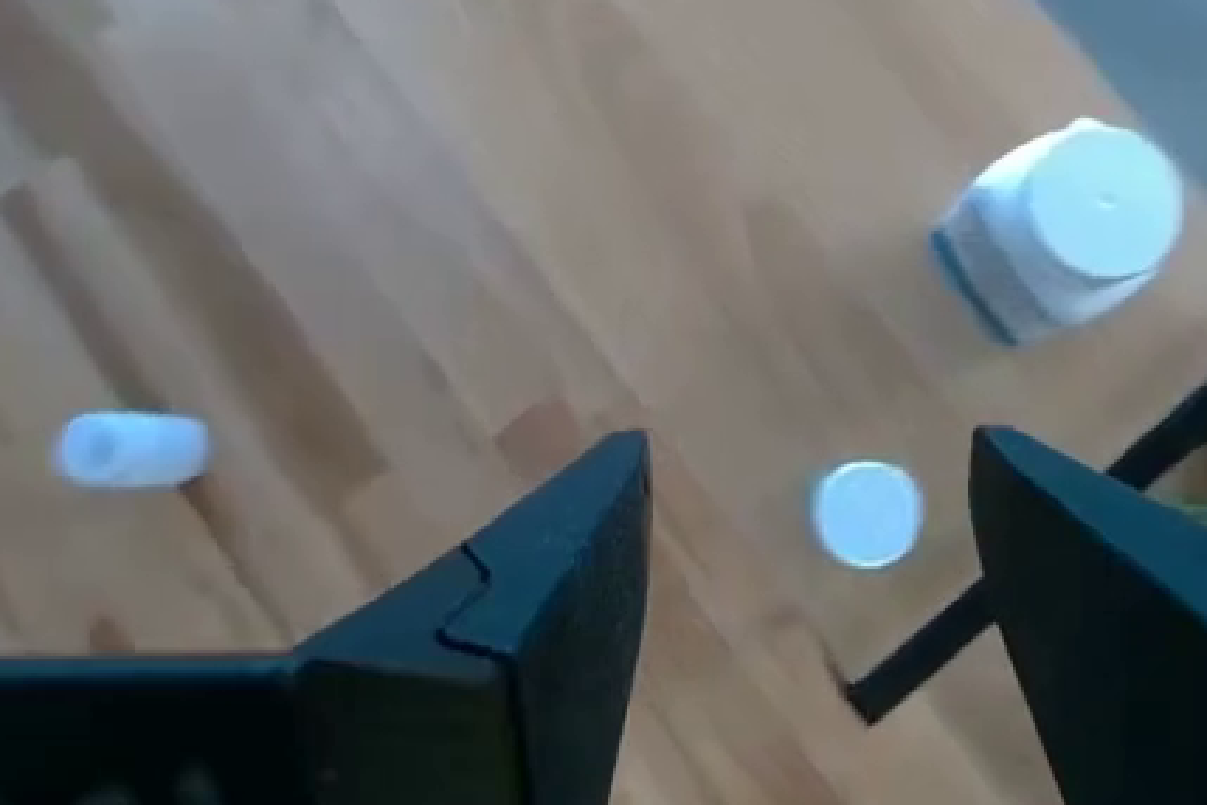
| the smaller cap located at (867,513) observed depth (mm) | 232 |
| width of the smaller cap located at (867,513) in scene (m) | 0.03 |
